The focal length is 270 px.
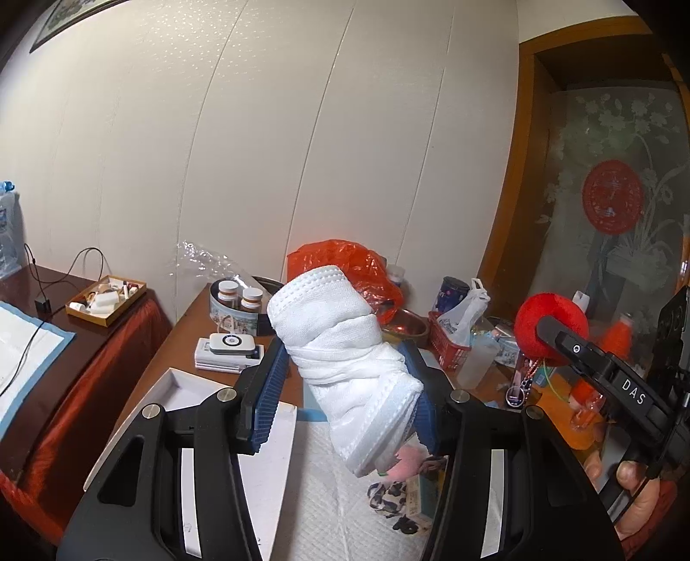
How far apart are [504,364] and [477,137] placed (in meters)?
0.853

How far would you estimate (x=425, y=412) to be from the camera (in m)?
0.075

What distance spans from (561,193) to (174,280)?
1566 millimetres

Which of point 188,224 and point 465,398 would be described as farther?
point 188,224

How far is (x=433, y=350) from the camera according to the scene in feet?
2.584

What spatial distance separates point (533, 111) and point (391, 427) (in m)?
1.238

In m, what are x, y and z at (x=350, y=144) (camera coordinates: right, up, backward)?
(0.028, 0.447, -0.782)

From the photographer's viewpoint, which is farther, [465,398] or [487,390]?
[487,390]

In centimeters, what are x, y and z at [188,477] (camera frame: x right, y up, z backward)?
(-21.8, -27.8, -25.3)

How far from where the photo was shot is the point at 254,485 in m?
0.282

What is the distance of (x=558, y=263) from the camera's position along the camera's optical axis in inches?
37.19

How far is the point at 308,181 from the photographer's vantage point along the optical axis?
804 millimetres

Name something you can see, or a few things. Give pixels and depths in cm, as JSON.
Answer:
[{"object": "rolled white cloth", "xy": [345, 358], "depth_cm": 9.8}, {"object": "apple", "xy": [530, 328], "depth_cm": 15.6}, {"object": "white open box", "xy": [268, 466], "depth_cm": 32.2}]

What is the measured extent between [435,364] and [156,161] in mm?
1122

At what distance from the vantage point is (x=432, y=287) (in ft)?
3.337

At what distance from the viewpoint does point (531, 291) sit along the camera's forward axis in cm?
101.1

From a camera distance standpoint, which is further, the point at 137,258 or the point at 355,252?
the point at 137,258

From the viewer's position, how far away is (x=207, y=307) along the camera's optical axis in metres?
0.711
